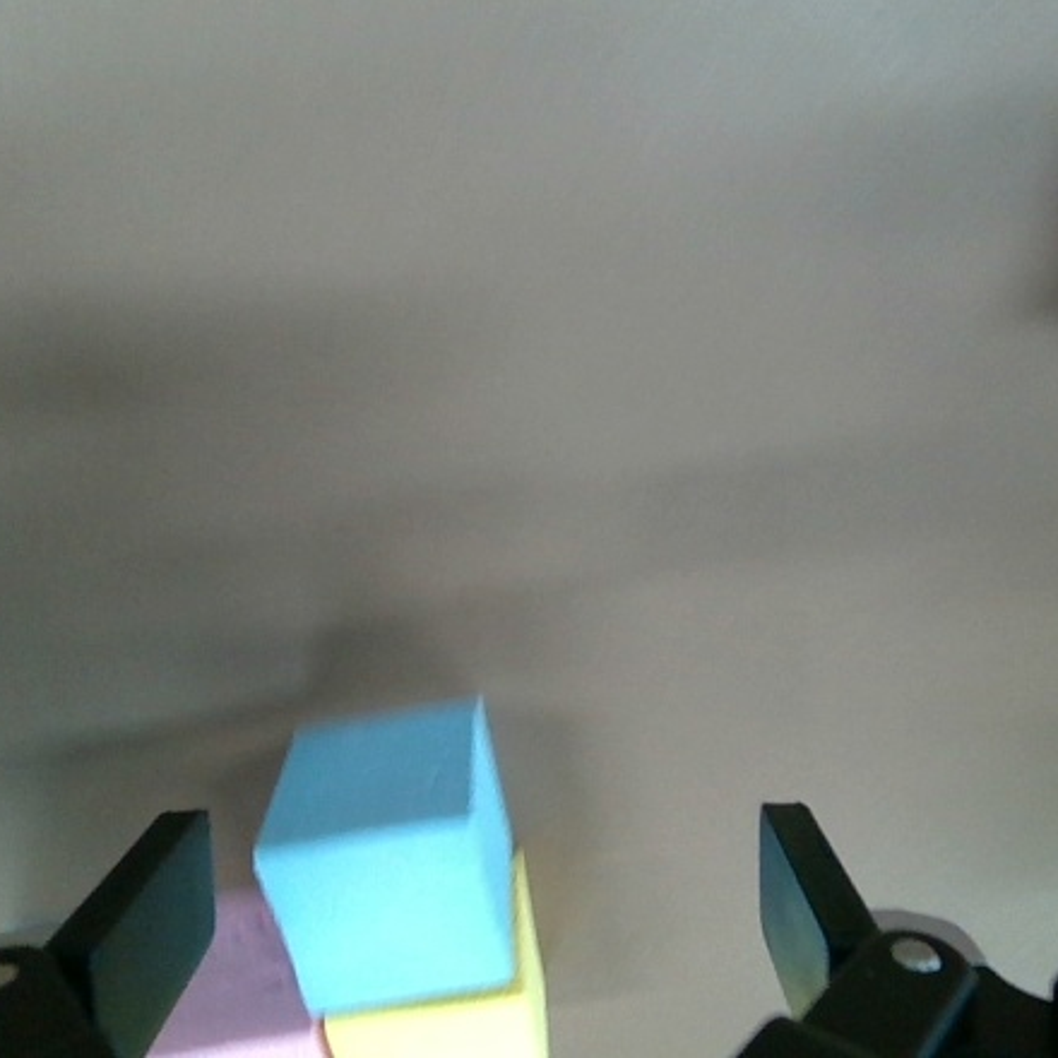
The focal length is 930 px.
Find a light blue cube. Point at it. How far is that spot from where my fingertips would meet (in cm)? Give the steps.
Where the fingertips would meet: at (488, 823), depth ≈ 16.4 cm
Light blue cube: at (388, 850), depth ≈ 23.4 cm
Ahead = object depth − fingertip depth = 23.4 − 16.4 = 7.0 cm
Right of the fingertips ≈ -3.0 cm
Down from the fingertips ≈ 3.3 cm
Distance = √(ahead² + right² + down²) = √(7.0² + (-3.0)² + 3.3²) = 8.3 cm
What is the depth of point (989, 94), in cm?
24.7
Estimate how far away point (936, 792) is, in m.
0.322
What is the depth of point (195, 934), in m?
0.140
